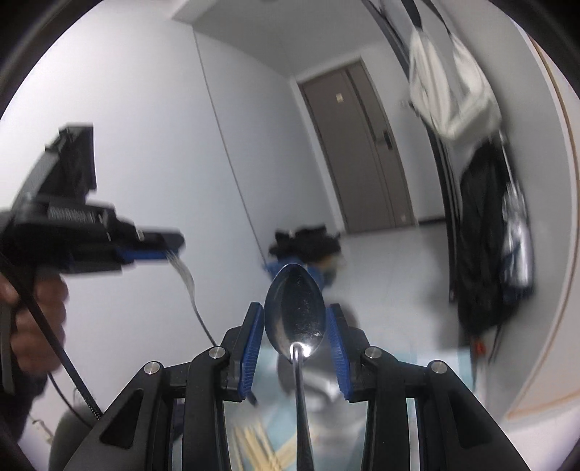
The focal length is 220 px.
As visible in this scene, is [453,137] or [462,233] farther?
[462,233]

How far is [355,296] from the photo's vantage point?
1388 mm

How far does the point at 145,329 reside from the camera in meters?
0.790

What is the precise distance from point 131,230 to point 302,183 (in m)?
2.122

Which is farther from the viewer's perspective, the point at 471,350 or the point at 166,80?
the point at 166,80

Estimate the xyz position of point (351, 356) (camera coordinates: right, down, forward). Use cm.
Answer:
(2.2, 4.2, 8.0)

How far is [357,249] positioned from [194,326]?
1672 millimetres

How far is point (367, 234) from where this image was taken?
2527mm

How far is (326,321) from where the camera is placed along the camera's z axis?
11.7cm

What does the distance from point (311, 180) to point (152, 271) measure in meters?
1.848

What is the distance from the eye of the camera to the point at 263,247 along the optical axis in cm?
153.3

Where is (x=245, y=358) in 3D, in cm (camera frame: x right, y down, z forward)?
(-2.0, 4.2, 7.9)

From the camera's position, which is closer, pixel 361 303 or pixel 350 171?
pixel 361 303

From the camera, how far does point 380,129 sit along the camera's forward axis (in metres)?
2.022

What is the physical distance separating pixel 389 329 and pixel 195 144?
1463 millimetres

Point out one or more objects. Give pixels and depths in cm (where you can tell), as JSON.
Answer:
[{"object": "metal spoon", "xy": [295, 326], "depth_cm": 11.6}, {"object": "fork", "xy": [189, 283]}]

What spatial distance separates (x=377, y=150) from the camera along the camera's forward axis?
2.152 m

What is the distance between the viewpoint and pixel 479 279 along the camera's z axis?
0.374m
